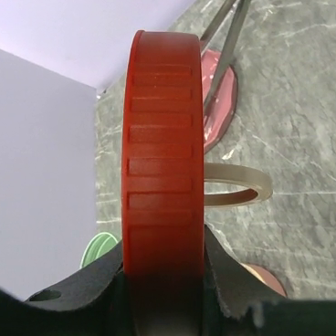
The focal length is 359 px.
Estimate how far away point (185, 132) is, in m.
0.091
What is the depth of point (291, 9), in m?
0.512
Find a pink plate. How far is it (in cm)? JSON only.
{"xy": [218, 104], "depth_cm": 57.0}
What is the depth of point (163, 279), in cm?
9.3
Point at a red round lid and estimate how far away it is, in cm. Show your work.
Pixel: (162, 150)
Edges: (121, 188), (203, 188)
Apparent size = 203 - 121 = 82 px
Physical size: about 2.0 cm
Depth = focal length * physical size / apparent size = 359 * 2.0 / 82 = 8.8 cm
